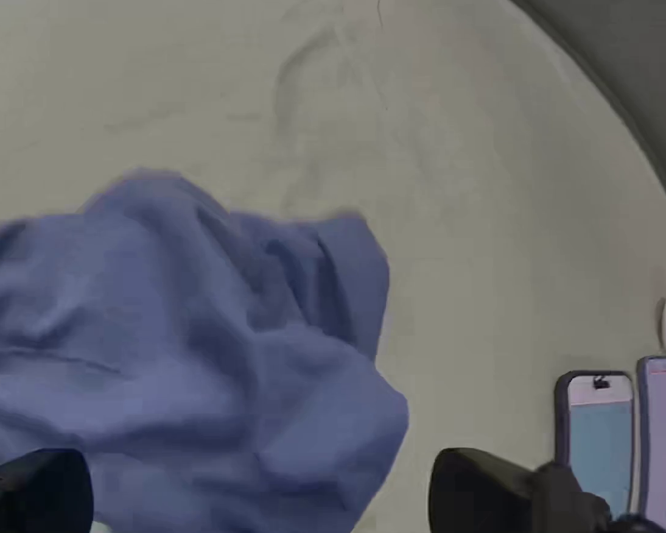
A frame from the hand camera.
(1) camera distance: the spot at pixel (525, 402) less than the spot at pixel (550, 156)? (Y/N)
Solution: Y
(2) At what distance from the camera does the spot at pixel (279, 56) appear? Report lengths in centimetres. Number only.
Solution: 29.8
(3) What is the distance between the camera and the spot at pixel (466, 88)? Report lengths in centimetres. Number only.
Solution: 32.4
(4) From the camera, how far is the spot at pixel (330, 187)? Report lengths in centimetres. Number only.
Solution: 22.6
(5) Please report the distance between the lens and the spot at pixel (10, 62). Report lengths in centimetres. Number only.
Solution: 28.7
(6) In three-dimensional space, how far apart are the spot at pixel (253, 14) and the spot at pixel (525, 402)? Report lengths in centimetres. Number only.
Solution: 46.4
